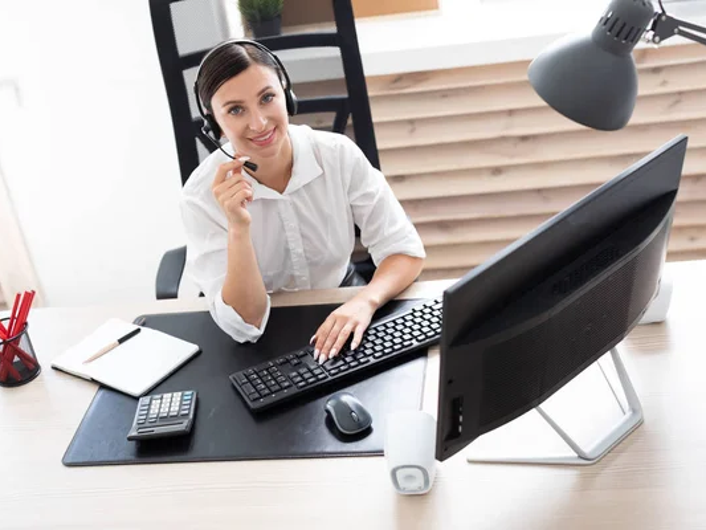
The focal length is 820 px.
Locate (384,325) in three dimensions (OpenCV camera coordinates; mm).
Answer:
(56, 106, 1438)

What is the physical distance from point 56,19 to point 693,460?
6.83 ft

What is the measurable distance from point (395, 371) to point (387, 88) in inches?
49.1

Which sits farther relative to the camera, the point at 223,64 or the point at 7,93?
the point at 7,93

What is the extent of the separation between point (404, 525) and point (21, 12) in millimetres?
1994

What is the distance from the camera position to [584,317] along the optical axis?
1054mm

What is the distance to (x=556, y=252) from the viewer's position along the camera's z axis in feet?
3.37

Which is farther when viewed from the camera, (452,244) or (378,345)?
(452,244)

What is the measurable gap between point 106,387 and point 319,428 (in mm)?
417

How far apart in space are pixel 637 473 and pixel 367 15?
187 centimetres

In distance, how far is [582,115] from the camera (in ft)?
3.76

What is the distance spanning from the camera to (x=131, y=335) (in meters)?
1.54

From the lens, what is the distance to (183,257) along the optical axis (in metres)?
1.82

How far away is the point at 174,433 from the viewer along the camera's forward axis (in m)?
1.25

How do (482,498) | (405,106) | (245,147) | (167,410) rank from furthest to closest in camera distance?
(405,106), (245,147), (167,410), (482,498)

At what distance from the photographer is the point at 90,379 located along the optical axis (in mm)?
1441

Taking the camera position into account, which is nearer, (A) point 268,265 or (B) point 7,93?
(A) point 268,265

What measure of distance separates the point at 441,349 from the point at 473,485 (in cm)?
27

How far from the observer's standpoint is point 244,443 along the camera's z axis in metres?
1.22

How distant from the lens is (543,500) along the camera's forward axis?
3.47 ft

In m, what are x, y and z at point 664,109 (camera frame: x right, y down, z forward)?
(0.90, -0.45, 2.34)

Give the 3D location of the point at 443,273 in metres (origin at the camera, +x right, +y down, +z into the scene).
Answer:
(0.30, 0.03, 2.70)

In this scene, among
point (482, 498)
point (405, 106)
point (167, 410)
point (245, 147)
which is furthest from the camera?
point (405, 106)
